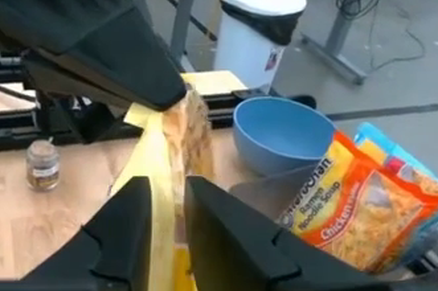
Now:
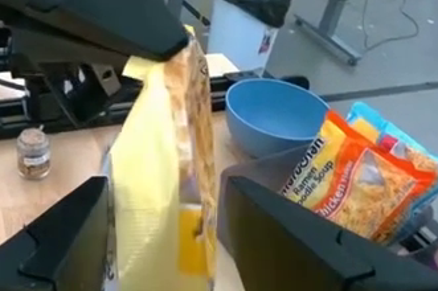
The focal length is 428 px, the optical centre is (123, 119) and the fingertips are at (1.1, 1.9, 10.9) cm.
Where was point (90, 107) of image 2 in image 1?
[97, 129]
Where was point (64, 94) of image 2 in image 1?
[71, 114]
